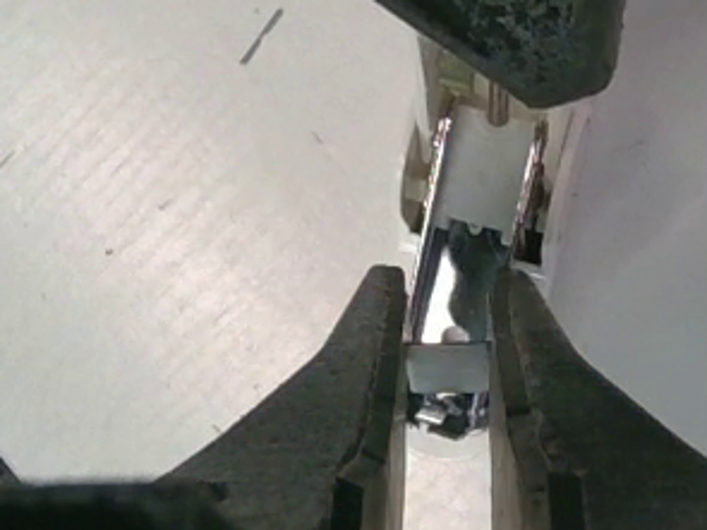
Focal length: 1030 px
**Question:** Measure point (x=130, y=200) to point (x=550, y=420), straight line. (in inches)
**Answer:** 5.0 in.

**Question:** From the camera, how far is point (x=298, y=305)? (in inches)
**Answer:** 7.6 in.

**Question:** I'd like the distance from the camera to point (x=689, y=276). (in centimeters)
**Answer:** 17.2 cm.

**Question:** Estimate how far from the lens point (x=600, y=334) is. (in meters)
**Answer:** 0.177 m.

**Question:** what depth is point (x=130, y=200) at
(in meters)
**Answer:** 0.199 m.

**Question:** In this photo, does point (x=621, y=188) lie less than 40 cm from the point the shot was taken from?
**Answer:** Yes.

